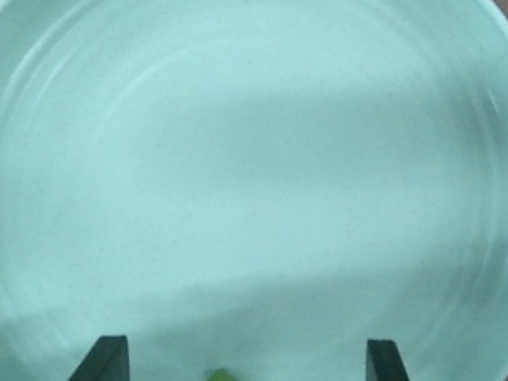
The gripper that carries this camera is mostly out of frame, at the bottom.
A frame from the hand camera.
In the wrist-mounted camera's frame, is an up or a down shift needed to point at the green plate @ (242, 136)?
up
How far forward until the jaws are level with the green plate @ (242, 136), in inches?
1.8 inches
